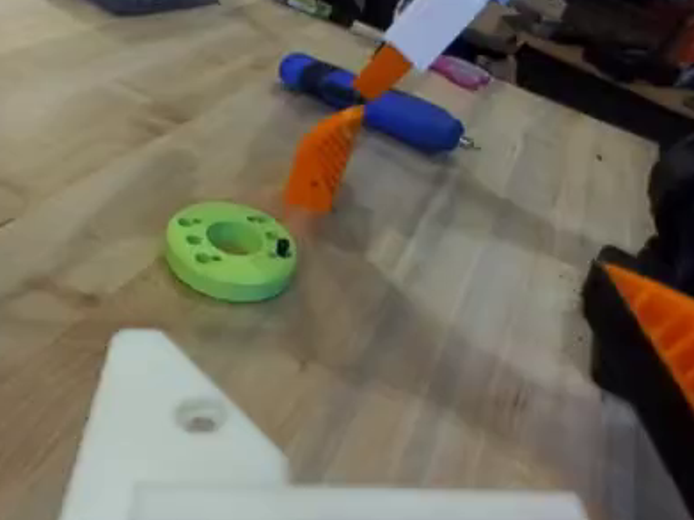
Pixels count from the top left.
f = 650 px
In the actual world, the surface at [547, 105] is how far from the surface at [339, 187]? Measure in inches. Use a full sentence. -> Between the surface at [547, 105] and the surface at [339, 187], the distance is 19.1 inches.
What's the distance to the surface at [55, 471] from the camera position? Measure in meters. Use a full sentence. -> The surface at [55, 471] appears at a camera distance of 0.277 meters.
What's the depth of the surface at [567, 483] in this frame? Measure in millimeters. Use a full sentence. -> The surface at [567, 483] is at a depth of 376 millimeters.
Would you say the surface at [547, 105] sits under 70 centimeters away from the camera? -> No.
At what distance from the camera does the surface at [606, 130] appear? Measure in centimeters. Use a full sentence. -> The surface at [606, 130] has a depth from the camera of 91.9 centimeters.
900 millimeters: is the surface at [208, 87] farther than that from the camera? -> No.
